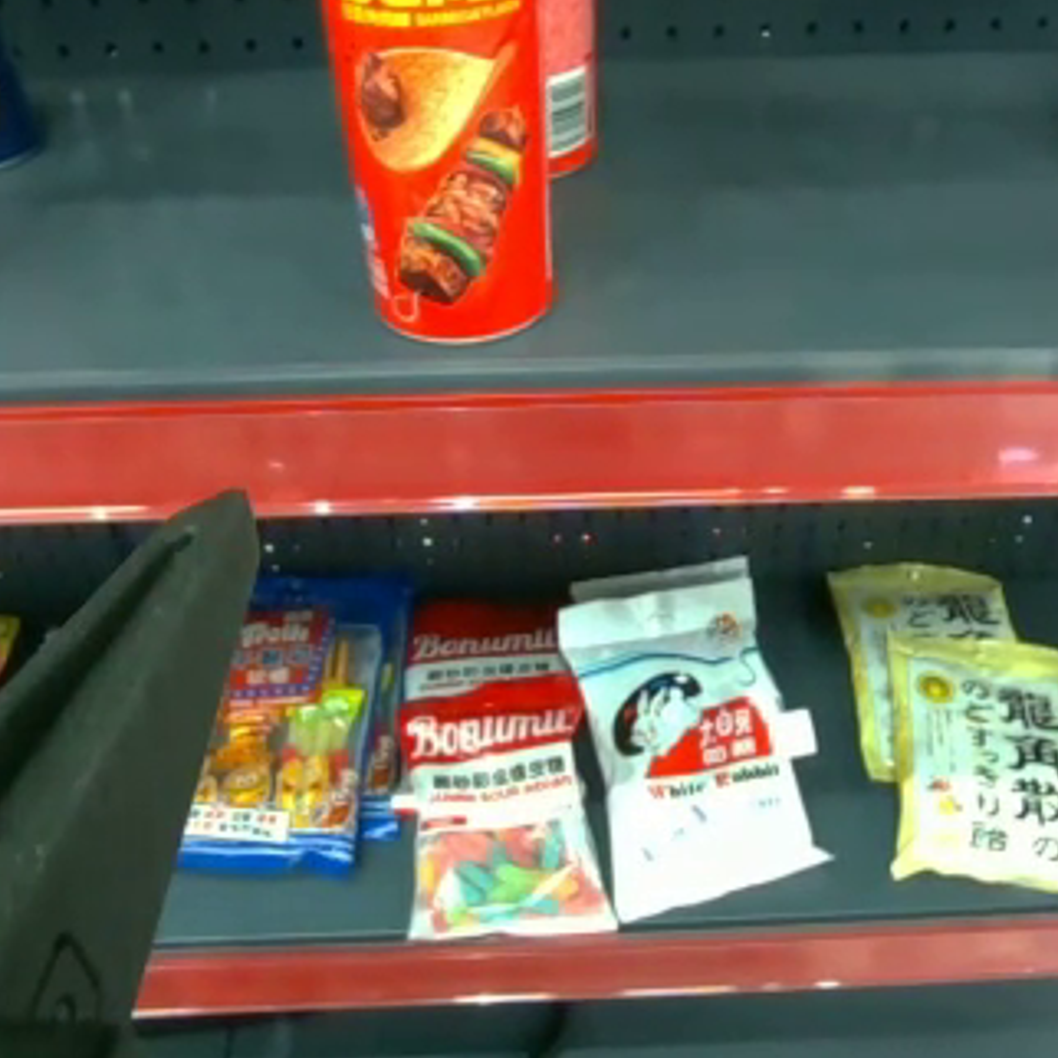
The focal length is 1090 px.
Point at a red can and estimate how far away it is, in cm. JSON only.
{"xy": [435, 34], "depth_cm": 31.1}
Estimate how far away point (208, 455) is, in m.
0.371
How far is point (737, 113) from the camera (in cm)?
53.1
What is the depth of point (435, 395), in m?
0.370
